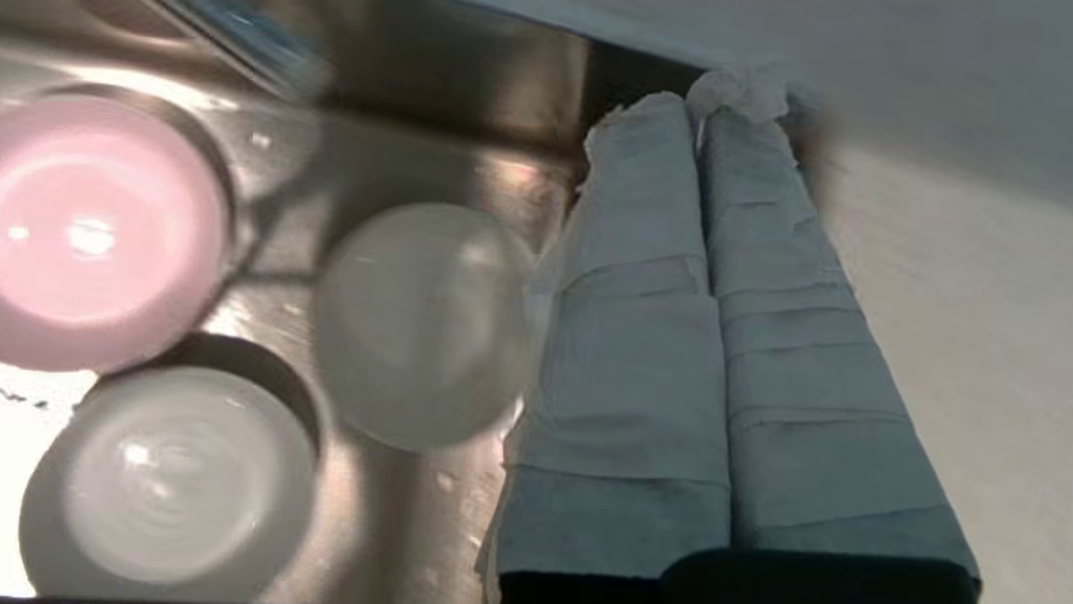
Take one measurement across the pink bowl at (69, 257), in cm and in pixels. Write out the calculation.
Physical size: about 12.5 cm
Opposite edges: (69, 95), (69, 369)
Apparent size = 369 - 95 = 274 px
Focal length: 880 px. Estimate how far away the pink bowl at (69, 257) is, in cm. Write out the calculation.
Depth = focal length * physical size / apparent size = 880 * 12.5 / 274 = 40.1 cm
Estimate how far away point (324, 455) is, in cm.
44.8
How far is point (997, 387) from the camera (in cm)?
35.6
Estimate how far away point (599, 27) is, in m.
0.296
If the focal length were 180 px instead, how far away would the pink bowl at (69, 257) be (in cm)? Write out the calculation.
Depth = focal length * physical size / apparent size = 180 * 12.5 / 274 = 8.2 cm
